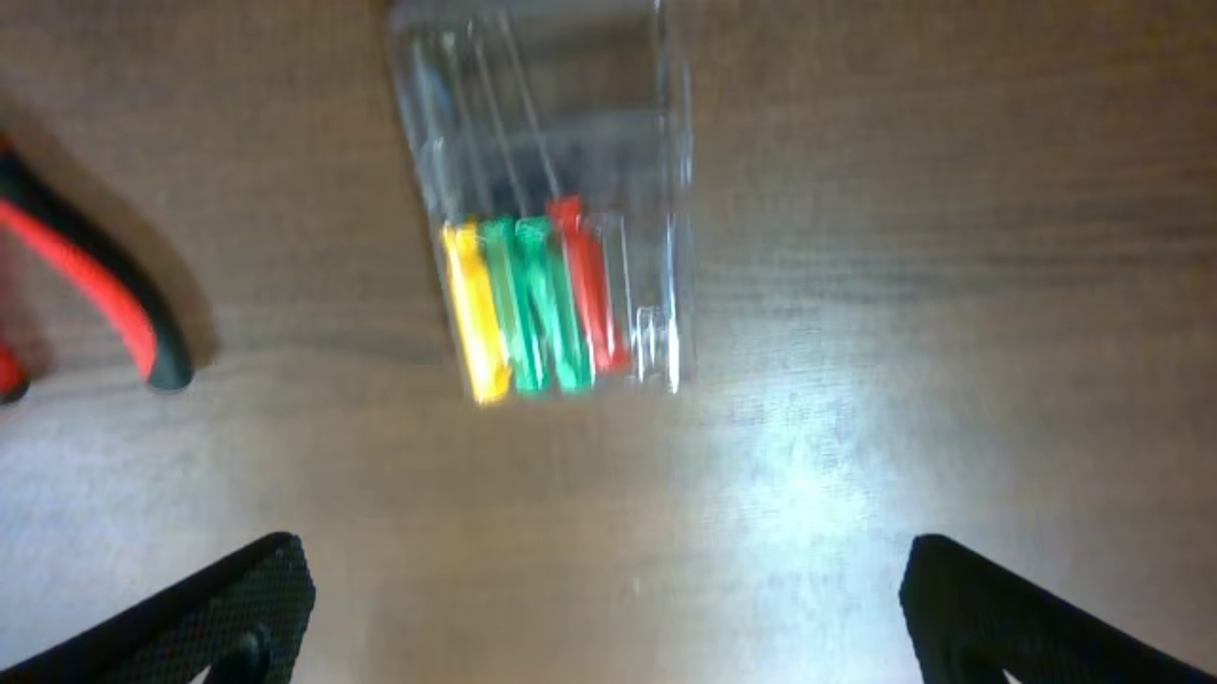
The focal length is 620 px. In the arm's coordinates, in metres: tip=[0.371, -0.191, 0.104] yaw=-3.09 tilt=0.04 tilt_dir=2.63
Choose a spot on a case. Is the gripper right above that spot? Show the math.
Case: pixel (542, 227)
Spot straight below the gripper: (593, 306)
Gap right in the picture ≈ -0.014 m
Gap up in the picture ≈ 0.025 m
Picture right, in the arm's axes = (cos(yaw), sin(yaw)) = (cos(-3.09), sin(-3.09)) = (-0.999, -0.052)
Picture up, in the arm's axes = (-sin(yaw), cos(yaw)) = (0.052, -0.999)
Move = gap right × picture right + gap up × picture up = -0.014 × (-0.999, -0.052) + 0.025 × (0.052, -0.999) = (0.015, -0.024) m
Target = tip + move = (0.371, -0.191) + (0.015, -0.024) = (0.386, -0.215) m
Distance to move = √(0.015² + (-0.024)²) = 0.028 m
Lined up (within 0.02 m)? 0.028 ≥ 0.02, so no
